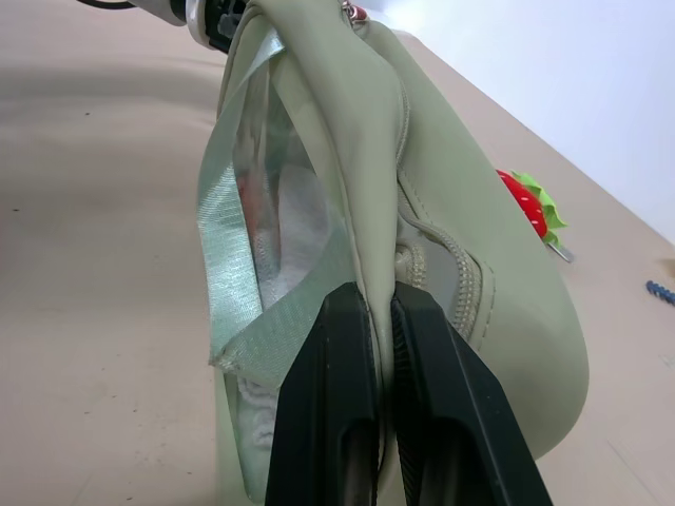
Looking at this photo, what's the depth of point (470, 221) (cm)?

11.1 cm.

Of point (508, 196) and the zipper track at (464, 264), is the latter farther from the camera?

No.

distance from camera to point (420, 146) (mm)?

127 mm.

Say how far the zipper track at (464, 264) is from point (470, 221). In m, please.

0.019 m.

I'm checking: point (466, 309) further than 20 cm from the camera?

No.

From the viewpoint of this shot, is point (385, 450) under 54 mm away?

No.

